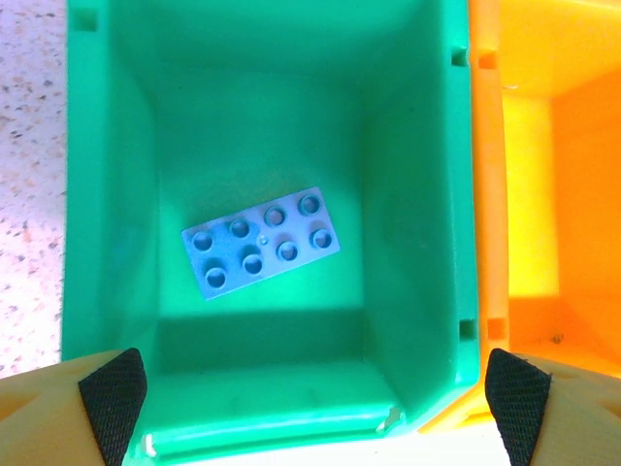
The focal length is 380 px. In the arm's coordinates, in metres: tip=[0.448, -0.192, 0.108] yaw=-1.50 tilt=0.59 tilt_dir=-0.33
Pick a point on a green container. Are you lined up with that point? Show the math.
Green container: pixel (97, 193)
Going straight down, the gripper lands at: (268, 316)
Gap right in the picture ≈ -0.055 m
Gap up in the picture ≈ 0.044 m
Picture right, in the arm's axes = (cos(yaw), sin(yaw)) = (cos(-1.50), sin(-1.50)) = (0.071, -0.997)
Picture up, in the arm's axes = (-sin(yaw), cos(yaw)) = (0.997, 0.071)
Move = gap right * picture right + gap up * picture up = -0.055 * (0.071, -0.997) + 0.044 * (0.997, 0.071) = (0.040, 0.058) m
New position = tip + move = (0.448, -0.192) + (0.040, 0.058) = (0.488, -0.134) m
Distance to move = sqrt(0.040^2 + 0.058^2) = 0.070 m
Lined up (within 0.02 m)? 0.070 >= 0.02, so no
